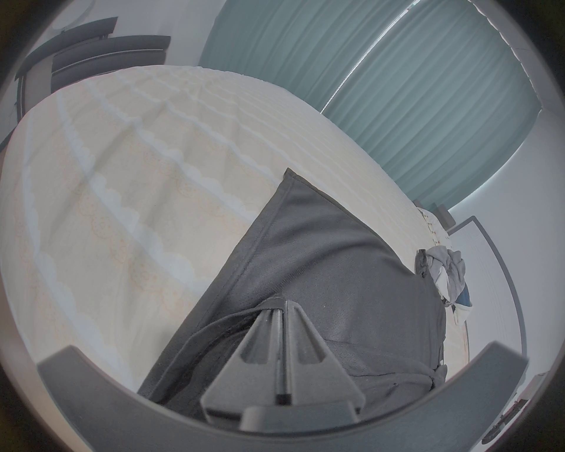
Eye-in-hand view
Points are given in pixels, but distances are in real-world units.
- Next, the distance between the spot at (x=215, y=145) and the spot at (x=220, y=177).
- 2.4 in.
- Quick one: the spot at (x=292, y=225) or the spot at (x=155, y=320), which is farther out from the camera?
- The spot at (x=292, y=225).
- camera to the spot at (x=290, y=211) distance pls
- 6.8 in.
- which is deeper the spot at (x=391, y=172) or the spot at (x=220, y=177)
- The spot at (x=391, y=172).
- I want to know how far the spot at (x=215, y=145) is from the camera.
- 6.9 in.
